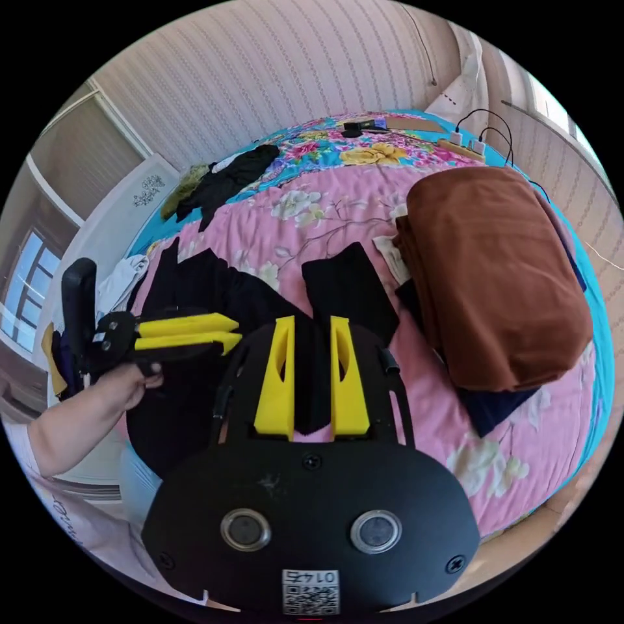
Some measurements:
straight-line distance the spot at pixel (353, 242) to the spot at pixel (245, 251) (cm) ... 27.3
camera-to-spot at pixel (412, 280) distance (cm) ... 26.1
distance camera to the spot at pixel (245, 251) (cm) ... 43.2
depth to the spot at pixel (312, 325) (cm) ... 28.6
the spot at pixel (385, 177) camera range (cm) ... 40.3
est. distance the spot at pixel (385, 177) to the spot at pixel (342, 181) (cm) ... 12.6
